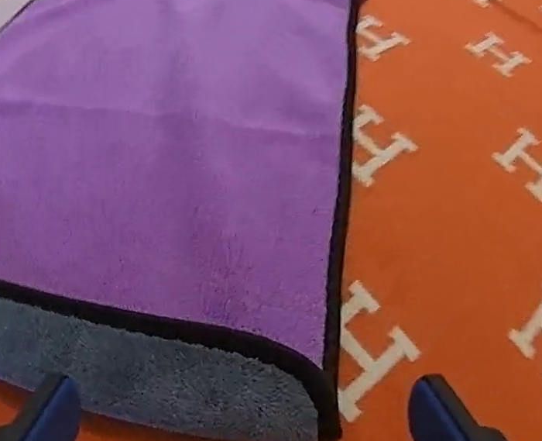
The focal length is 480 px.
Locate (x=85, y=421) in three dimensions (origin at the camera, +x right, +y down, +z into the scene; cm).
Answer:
(-7.4, 8.0, 16.7)

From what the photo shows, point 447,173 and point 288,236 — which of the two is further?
point 447,173

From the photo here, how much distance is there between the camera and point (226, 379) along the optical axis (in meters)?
0.16

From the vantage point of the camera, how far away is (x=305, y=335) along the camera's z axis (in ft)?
0.62

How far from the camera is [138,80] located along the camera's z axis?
0.911 feet

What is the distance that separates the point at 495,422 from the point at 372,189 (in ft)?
0.42

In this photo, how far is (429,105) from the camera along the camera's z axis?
28.5cm

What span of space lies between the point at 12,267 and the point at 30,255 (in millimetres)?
11

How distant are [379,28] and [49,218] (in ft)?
0.88

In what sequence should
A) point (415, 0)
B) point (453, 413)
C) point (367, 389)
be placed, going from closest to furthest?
point (453, 413) < point (367, 389) < point (415, 0)

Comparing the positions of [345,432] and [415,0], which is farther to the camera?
[415,0]

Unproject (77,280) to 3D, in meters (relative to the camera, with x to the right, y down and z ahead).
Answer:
(-0.086, 0.027, 0.199)

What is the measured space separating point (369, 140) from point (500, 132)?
94mm

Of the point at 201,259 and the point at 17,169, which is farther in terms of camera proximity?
the point at 17,169

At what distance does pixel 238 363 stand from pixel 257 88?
172 mm

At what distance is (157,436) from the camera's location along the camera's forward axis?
0.17m

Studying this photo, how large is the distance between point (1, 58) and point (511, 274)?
1.185ft

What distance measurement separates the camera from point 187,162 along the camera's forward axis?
240 millimetres

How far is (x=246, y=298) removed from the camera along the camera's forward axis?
0.649 feet

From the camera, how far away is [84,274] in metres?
0.20

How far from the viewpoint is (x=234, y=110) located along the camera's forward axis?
26.4 centimetres

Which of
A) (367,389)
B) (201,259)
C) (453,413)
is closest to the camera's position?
(453,413)

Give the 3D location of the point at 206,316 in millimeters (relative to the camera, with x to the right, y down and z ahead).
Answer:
(-27, 40, 192)
